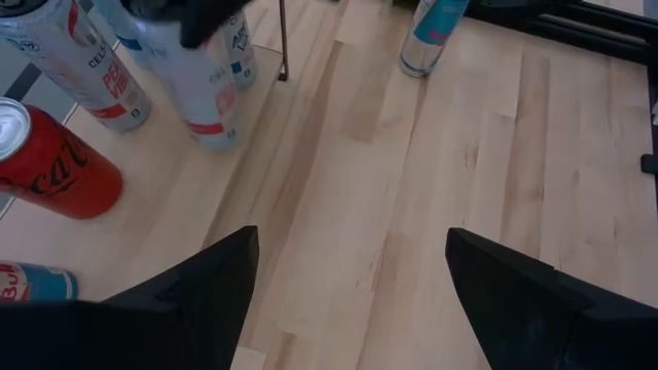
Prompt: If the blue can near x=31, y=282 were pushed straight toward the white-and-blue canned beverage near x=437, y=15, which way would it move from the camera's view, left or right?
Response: right

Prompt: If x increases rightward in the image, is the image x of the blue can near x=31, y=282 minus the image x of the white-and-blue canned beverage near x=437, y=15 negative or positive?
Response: negative

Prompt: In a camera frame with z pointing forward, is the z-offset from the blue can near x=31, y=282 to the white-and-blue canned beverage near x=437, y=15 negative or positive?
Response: positive

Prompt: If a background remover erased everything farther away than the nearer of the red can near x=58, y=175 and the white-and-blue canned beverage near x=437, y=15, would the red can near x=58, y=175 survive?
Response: yes

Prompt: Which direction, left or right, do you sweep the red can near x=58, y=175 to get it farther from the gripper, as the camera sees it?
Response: left

